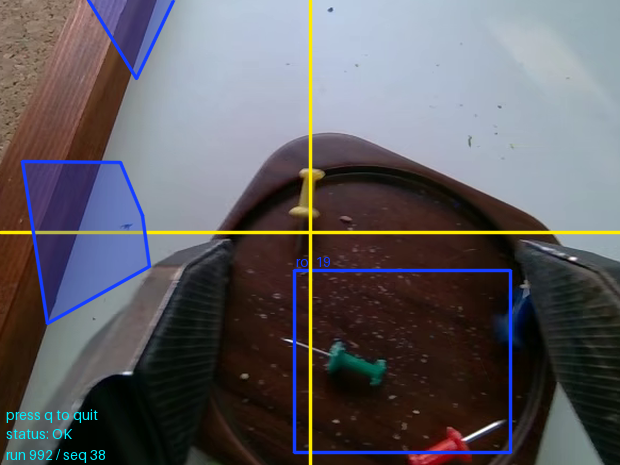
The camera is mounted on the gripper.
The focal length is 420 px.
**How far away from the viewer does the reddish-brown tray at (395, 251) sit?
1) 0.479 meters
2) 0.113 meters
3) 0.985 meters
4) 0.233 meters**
2) 0.113 meters

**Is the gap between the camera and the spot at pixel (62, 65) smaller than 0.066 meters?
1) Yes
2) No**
2) No

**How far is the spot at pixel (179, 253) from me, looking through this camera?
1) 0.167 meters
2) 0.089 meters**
2) 0.089 meters

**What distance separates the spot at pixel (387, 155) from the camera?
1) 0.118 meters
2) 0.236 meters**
1) 0.118 meters

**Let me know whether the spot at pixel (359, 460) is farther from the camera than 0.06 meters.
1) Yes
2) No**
1) Yes

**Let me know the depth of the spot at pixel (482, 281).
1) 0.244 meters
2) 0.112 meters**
2) 0.112 meters

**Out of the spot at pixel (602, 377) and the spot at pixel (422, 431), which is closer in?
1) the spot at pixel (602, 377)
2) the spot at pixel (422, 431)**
1) the spot at pixel (602, 377)

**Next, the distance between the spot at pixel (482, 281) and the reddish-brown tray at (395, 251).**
0.024 meters

